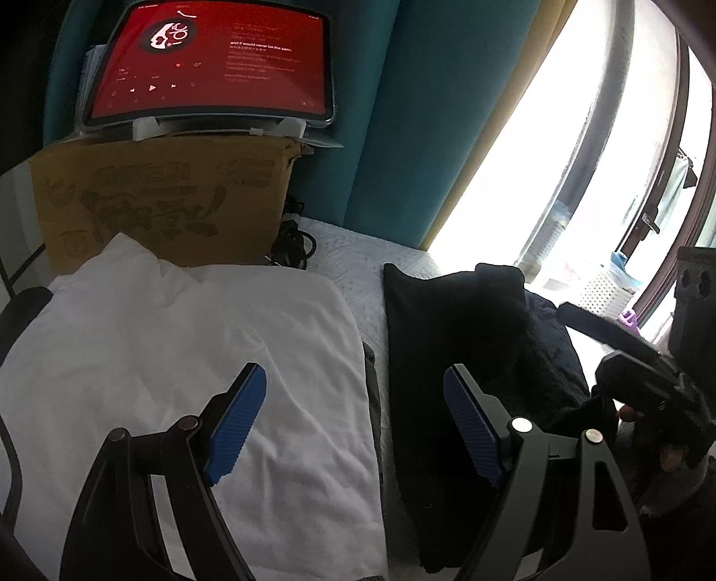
Input: Looking at this photo, what's the depth of the spot at pixel (128, 341) (cm)? A rough figure will do.
Output: 13 cm
Input: Compute the depth of the spot at pixel (427, 296) in camera coordinates. (Unit: cm) A rough figure will do.
Output: 31 cm
Input: The spot at pixel (469, 214) further away than the spot at pixel (440, 208)? (yes/no)
Output: yes
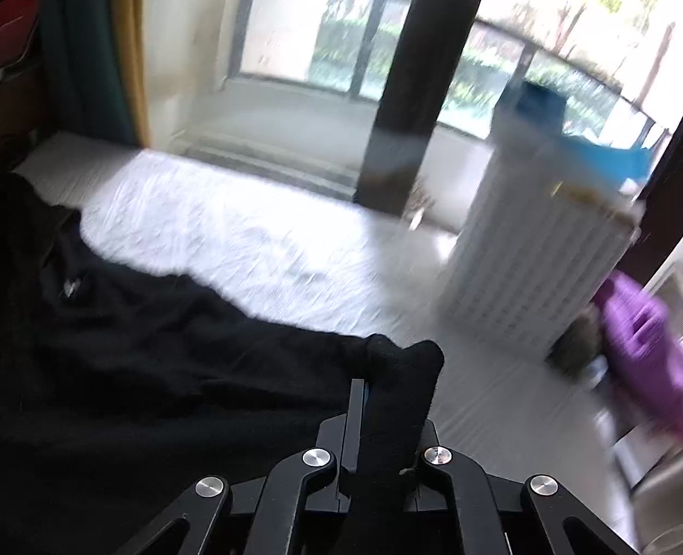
Input: Looking at this photo, what's the depth of the spot at pixel (106, 322) (cm)? A rough figure will do.
Output: 16 cm
Input: Compute the depth of the spot at pixel (428, 297) in camera coordinates. (Unit: cm) A rough figure will do.
Output: 24 cm
Input: The spot at pixel (487, 411) further away than the spot at pixel (352, 91)? (yes/no)
Output: no
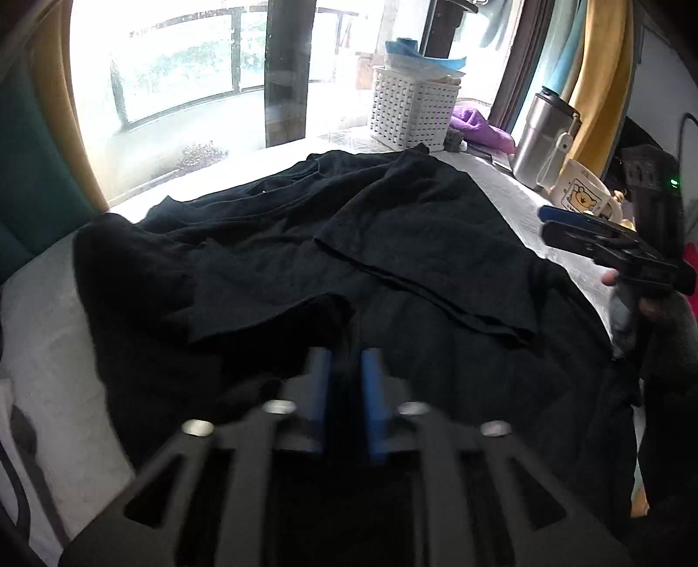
Input: Looking at this photo, what's the depth of the spot at pixel (497, 159) (cm)? A rough figure will do.
Output: 33 cm
Input: Compute the depth of the spot at pixel (221, 436) in camera coordinates. (Unit: cm) A rough figure will do.
Output: 6 cm
Input: The spot at pixel (489, 252) further away than the spot at pixel (531, 131)? (yes/no)
Output: no
